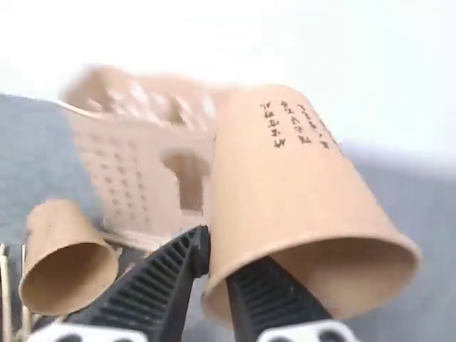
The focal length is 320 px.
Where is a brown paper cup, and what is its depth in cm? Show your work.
Position in the image: (72, 265)
Edge pixels: (64, 314), (77, 205)
Span in the image = √((77 − 64)² + (314 − 205)²) = 110 px
True span ≈ 9.6 cm
Depth = focal length × true span / span in the image = 320 × 9.6 / 110 = 27.9 cm
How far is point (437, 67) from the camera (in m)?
0.385
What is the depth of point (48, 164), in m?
0.391
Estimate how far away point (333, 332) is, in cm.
7.4
